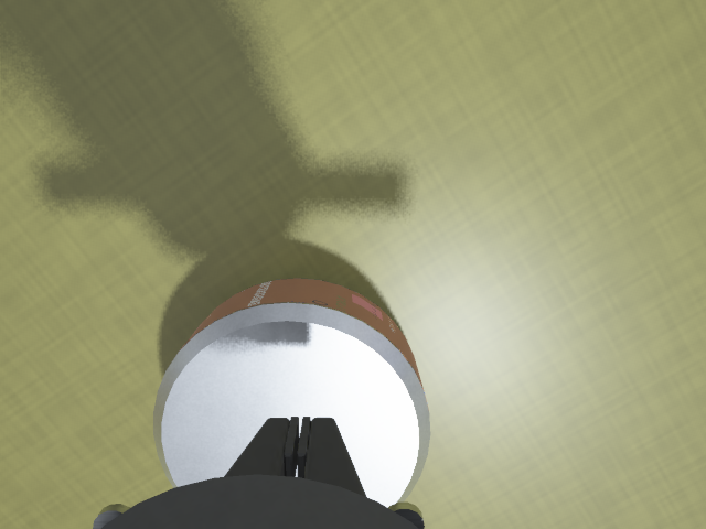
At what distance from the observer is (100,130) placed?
0.537 feet

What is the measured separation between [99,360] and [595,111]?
0.190m

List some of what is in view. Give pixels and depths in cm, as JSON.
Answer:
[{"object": "can", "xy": [295, 374], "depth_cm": 14.6}]

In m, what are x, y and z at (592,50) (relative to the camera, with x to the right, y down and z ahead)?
(0.075, -0.067, 0.158)

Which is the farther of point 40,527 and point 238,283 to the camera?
point 40,527

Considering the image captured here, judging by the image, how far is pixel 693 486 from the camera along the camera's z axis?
0.196 metres

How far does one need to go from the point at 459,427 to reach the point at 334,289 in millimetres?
74

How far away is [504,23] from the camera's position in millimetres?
156

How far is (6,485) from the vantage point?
0.195 meters

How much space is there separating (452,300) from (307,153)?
0.233 ft

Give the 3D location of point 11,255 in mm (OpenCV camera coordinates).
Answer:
(-117, -3, 174)

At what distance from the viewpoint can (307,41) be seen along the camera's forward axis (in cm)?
15.7

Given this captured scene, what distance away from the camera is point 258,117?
0.163 meters

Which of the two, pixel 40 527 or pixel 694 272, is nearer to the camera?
pixel 694 272

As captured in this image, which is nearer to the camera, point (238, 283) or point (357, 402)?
point (357, 402)

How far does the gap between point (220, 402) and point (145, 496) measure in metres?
0.081

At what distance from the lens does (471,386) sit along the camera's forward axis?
0.186 m

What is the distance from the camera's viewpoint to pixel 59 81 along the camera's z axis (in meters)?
0.160
